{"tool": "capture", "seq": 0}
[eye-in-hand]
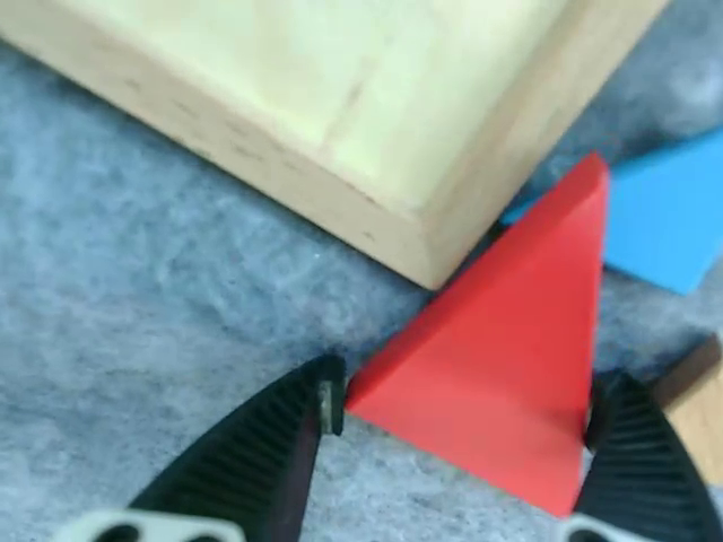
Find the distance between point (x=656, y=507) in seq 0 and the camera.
3.0 inches

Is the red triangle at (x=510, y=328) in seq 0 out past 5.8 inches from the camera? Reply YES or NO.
NO

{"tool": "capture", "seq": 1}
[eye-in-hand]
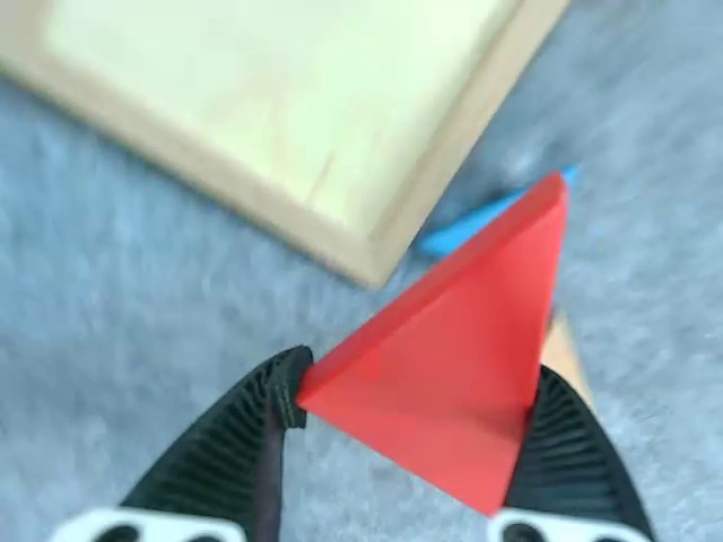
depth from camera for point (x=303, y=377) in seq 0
4.0 inches

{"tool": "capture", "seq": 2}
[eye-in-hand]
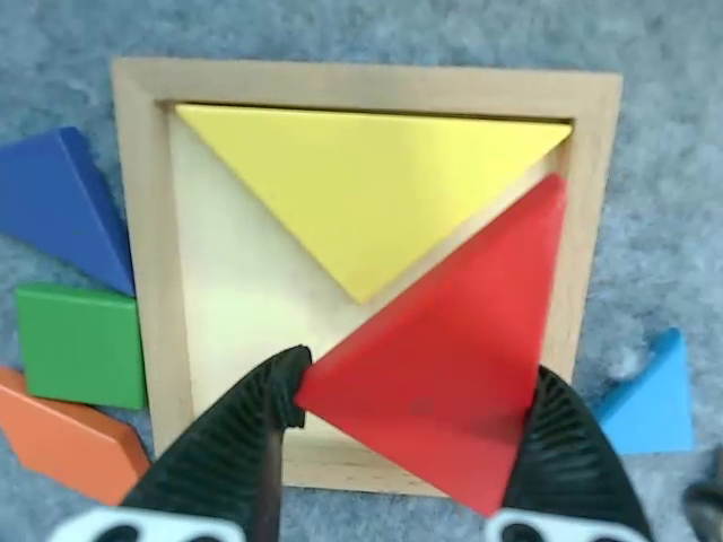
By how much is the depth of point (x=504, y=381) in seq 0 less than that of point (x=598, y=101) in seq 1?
1.8 inches

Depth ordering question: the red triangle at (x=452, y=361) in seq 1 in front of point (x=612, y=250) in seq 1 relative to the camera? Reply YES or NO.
YES

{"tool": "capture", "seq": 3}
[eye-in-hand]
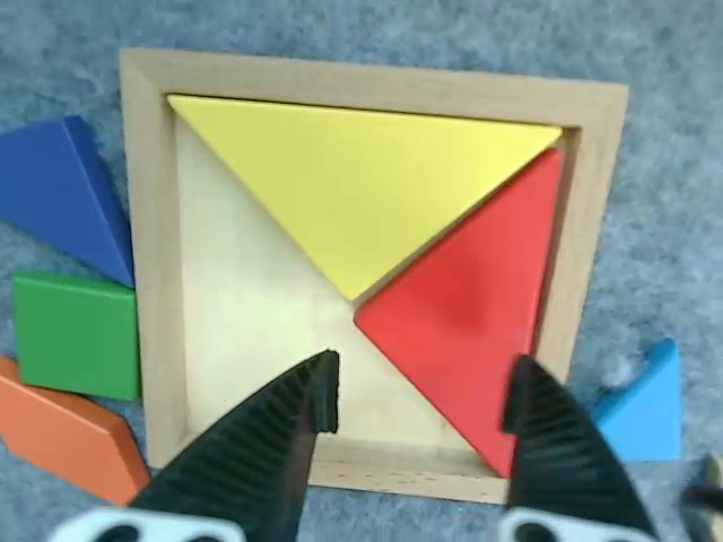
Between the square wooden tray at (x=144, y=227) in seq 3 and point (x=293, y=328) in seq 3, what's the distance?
2.0 inches

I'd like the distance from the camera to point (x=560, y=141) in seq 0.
3.3 inches

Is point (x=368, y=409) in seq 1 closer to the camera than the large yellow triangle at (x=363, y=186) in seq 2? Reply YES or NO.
YES

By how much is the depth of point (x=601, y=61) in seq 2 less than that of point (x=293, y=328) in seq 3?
1.0 inches

